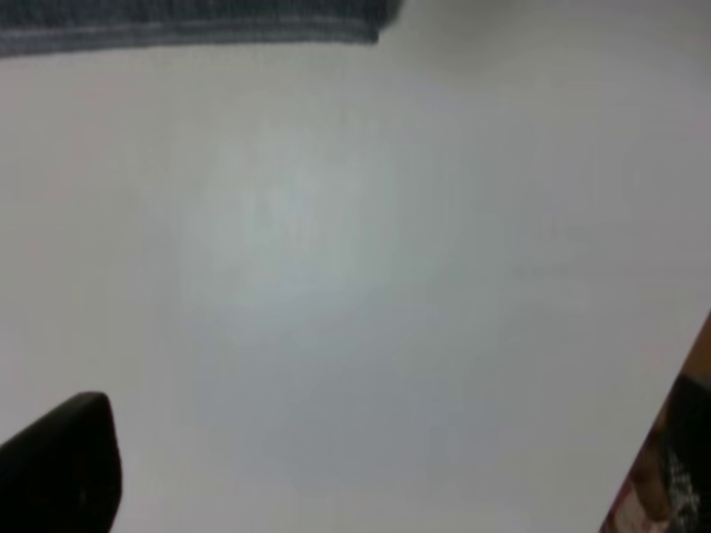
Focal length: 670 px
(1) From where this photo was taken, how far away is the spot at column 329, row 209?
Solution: Approx. 0.261 m
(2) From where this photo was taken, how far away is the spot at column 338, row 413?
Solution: Approx. 0.291 m
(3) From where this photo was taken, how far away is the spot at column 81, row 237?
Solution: Approx. 0.282 m
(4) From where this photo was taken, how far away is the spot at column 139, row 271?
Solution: Approx. 0.284 m
